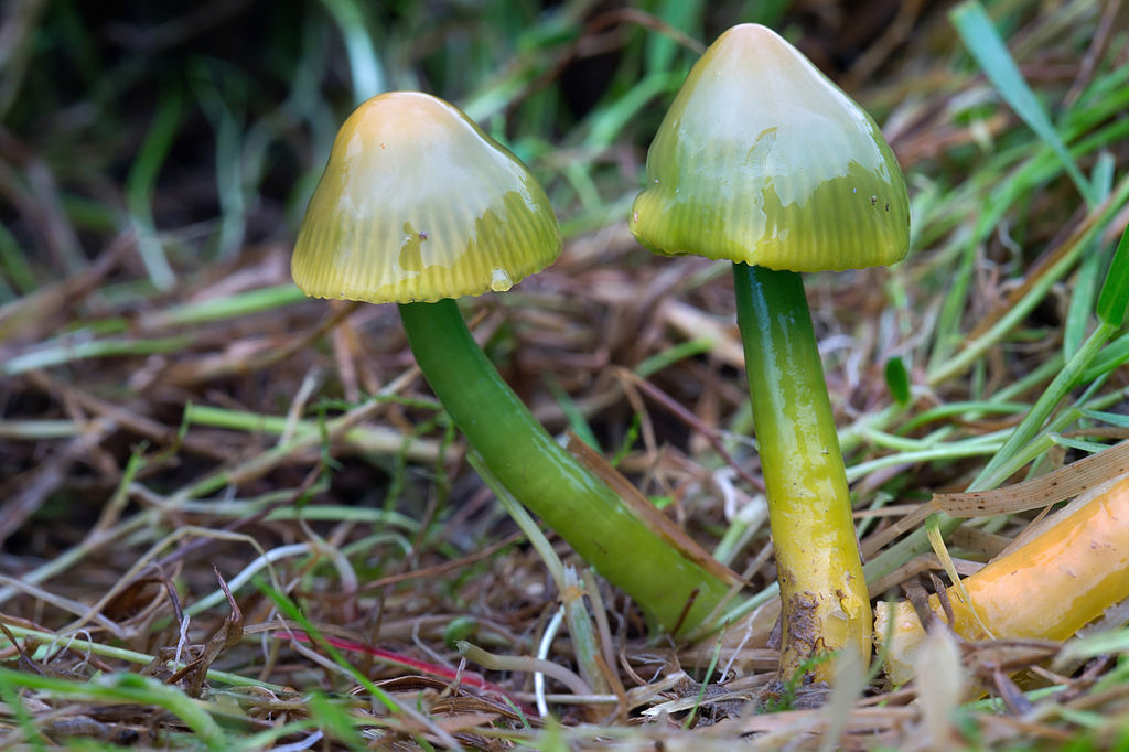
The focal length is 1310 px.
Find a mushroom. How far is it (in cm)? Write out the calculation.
Position in the image: (774, 227)
Endpoints: (748, 29), (829, 674)
Size in pixels = sqrt((829 - 748)**2 + (674 - 29)**2) = 650 px
Real size ~ 5.0 cm
Distance = focal length * real size / size in pixels = 1310 * 5.0 / 650 = 10.1 cm
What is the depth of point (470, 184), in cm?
10.4
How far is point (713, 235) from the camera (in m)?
0.098
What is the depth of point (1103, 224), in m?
0.136
